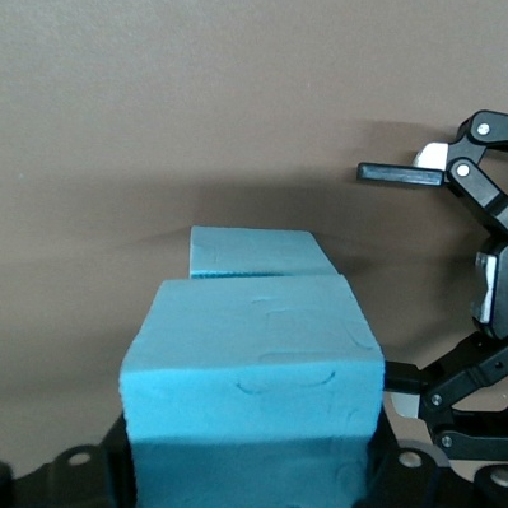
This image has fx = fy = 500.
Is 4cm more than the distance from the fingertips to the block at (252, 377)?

nope

